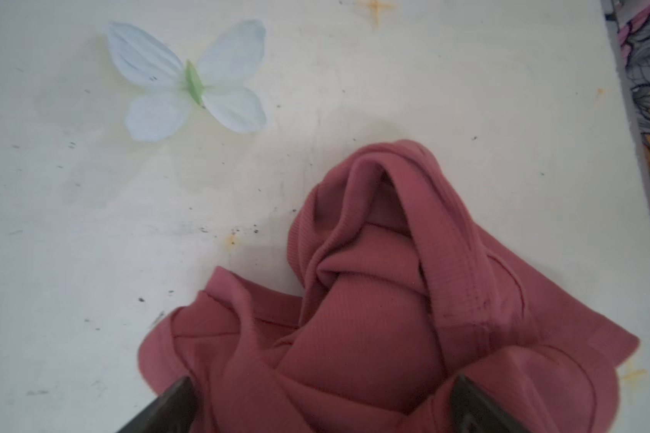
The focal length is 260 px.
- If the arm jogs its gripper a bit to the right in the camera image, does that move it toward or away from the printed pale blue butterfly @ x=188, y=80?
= away from
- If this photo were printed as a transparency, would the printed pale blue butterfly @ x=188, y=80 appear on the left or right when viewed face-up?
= left
